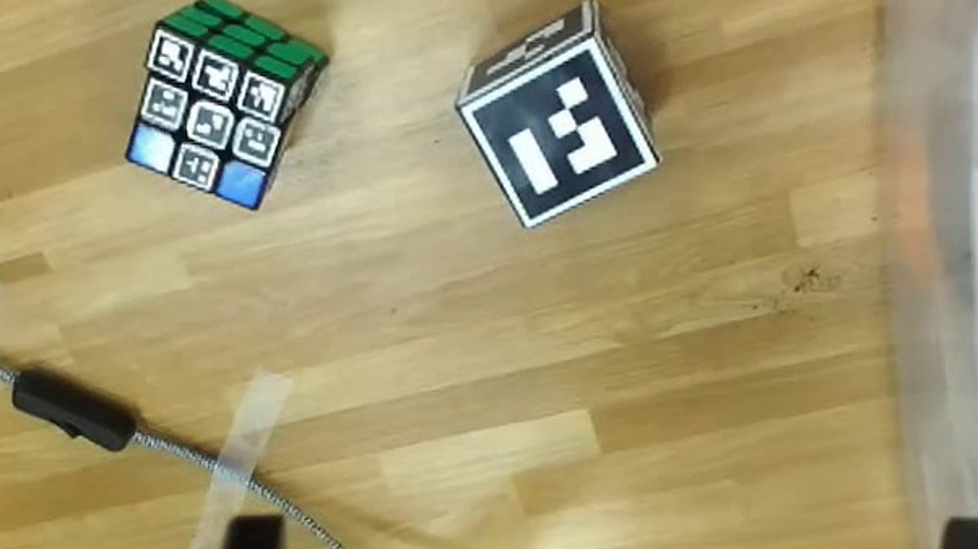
Which word wrongly describes where the patterned cube located at [231, 70] is relative to the mini cube located at [548, 98], right or left? -> right
Which way would a fan aimed from the mini cube located at [548, 98] at the patterned cube located at [231, 70] push the air, left or right as seen by the camera? -> left
